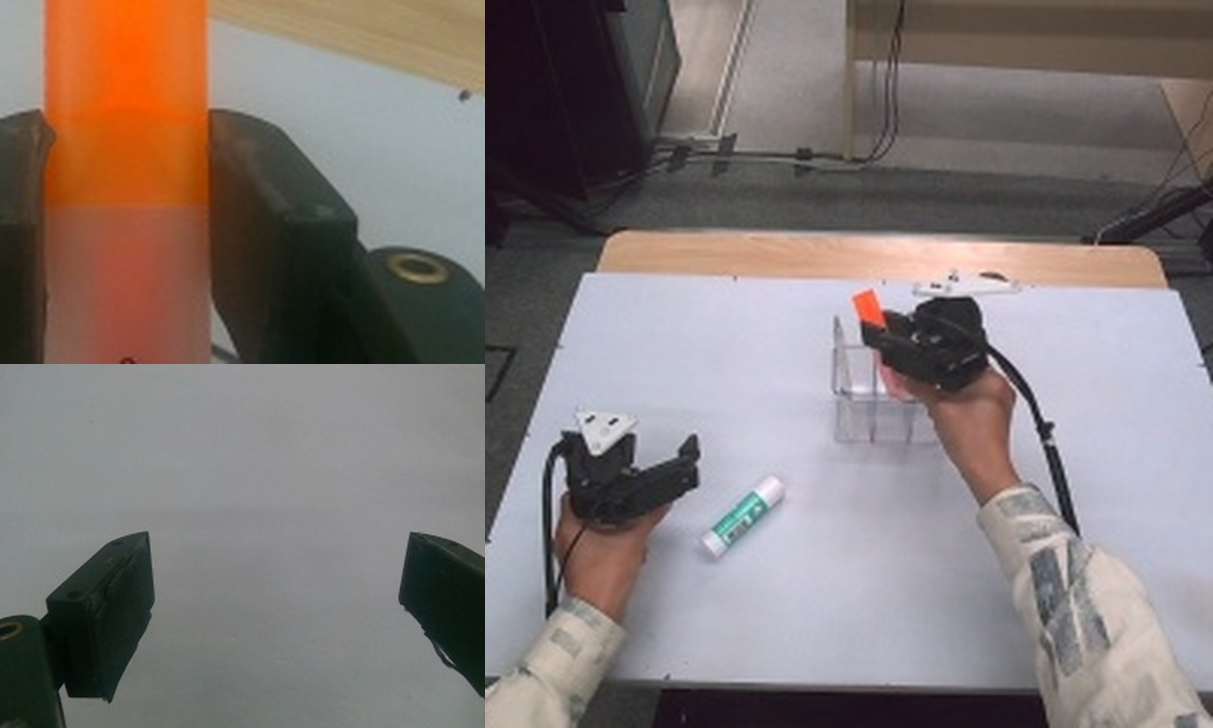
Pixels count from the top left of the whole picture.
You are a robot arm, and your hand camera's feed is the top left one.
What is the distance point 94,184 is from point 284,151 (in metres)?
0.03

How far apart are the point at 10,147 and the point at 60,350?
0.096 ft

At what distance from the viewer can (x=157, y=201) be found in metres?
0.10

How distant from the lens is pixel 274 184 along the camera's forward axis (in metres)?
0.09

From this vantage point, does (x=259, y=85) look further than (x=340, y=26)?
No

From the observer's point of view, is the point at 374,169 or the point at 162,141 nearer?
the point at 162,141

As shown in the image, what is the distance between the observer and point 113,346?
3.66 inches

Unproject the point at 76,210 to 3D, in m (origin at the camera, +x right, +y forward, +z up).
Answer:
(-0.024, 0.096, -0.004)

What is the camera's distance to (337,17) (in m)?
0.36

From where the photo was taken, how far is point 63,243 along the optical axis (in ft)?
0.31

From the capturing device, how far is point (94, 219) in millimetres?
96

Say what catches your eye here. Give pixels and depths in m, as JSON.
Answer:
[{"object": "orange highlighter", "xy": [125, 206], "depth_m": 0.098}]

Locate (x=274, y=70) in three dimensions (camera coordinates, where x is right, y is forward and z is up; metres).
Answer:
(0.013, 0.307, 0.049)

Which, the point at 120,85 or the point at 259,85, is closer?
the point at 120,85

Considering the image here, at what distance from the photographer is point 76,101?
0.10 meters

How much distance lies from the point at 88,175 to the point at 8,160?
0.01 m

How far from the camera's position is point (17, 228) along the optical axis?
7.2 cm

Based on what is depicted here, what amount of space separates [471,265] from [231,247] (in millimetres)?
171
